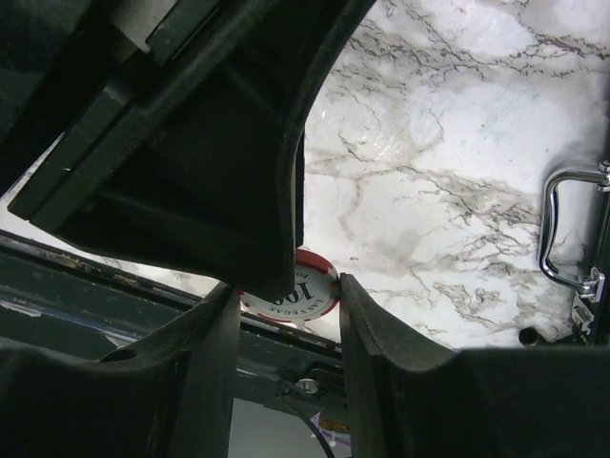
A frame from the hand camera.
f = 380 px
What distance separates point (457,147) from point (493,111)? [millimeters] ~31 mm
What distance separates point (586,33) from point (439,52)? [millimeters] ~83 mm
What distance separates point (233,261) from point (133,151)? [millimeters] ~52 mm
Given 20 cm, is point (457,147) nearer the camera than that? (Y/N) N
